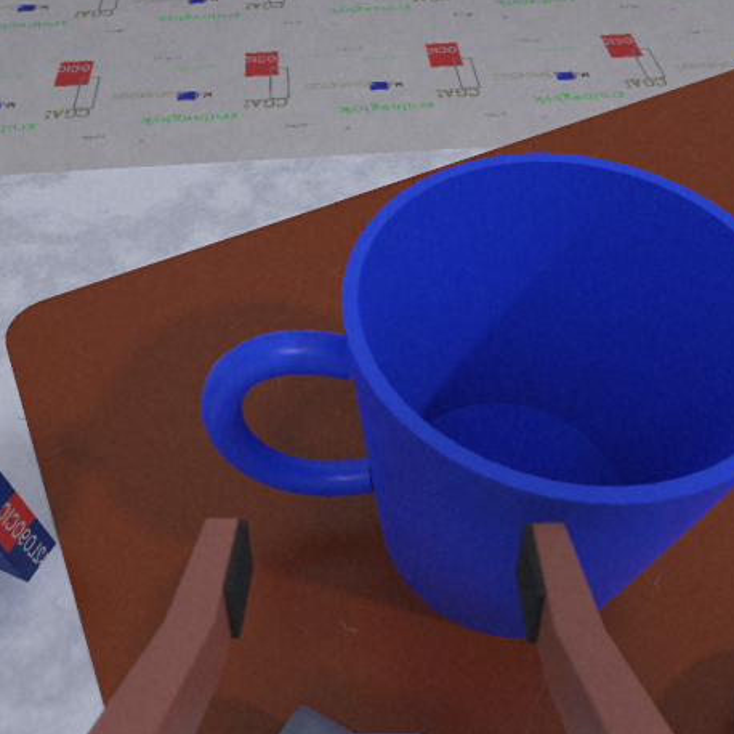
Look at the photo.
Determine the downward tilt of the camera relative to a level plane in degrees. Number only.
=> 53
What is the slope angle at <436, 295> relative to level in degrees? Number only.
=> 85
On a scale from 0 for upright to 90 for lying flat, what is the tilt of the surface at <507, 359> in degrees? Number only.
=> 5
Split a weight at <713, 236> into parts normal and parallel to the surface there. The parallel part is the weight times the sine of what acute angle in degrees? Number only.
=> 86
